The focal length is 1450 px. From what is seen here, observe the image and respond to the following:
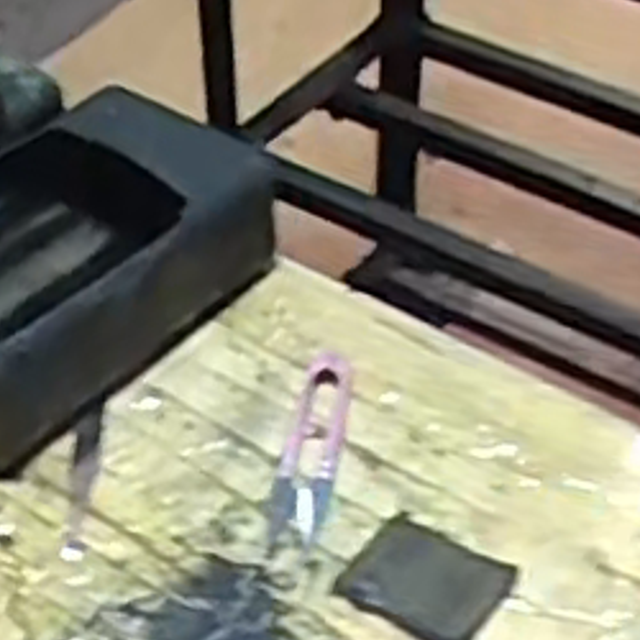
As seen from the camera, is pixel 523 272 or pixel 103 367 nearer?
pixel 103 367

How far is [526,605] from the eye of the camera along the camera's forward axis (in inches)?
20.87

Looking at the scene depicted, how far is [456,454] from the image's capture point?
59.5 centimetres

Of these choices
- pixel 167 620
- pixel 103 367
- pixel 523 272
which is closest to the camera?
pixel 167 620

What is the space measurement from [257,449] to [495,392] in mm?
105

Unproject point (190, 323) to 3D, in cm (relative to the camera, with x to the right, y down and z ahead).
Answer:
(-5.8, 0.2, 65.2)

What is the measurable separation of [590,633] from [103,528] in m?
0.191

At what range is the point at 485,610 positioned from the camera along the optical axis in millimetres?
526

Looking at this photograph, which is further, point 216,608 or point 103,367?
point 103,367

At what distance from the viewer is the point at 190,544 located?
559mm

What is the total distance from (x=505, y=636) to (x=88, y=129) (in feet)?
1.003

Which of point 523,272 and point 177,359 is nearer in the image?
point 177,359

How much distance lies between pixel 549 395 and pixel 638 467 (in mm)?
52

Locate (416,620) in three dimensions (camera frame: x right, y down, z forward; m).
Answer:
(0.035, 0.110, 0.523)

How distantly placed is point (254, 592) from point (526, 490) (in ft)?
0.387

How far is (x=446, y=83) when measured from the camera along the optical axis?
3.772 ft

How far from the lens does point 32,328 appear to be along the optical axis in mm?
562

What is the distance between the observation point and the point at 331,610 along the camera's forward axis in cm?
53.2

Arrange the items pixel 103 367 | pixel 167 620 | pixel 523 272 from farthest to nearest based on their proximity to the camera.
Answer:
pixel 523 272 > pixel 103 367 > pixel 167 620

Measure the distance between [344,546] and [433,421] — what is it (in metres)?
0.080

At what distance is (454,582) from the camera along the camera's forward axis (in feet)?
1.741

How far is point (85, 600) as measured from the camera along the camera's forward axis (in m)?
0.538

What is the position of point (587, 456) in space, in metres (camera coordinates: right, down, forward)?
(0.109, 0.056, 0.588)
